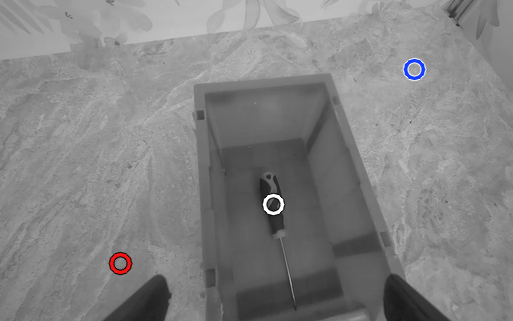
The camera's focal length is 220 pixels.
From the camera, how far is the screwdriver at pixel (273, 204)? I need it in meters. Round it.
approximately 0.28 m

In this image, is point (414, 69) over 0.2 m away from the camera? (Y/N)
Y

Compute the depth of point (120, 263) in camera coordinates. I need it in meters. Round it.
approximately 0.28 m

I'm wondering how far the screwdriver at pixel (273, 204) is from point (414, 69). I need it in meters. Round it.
approximately 0.38 m

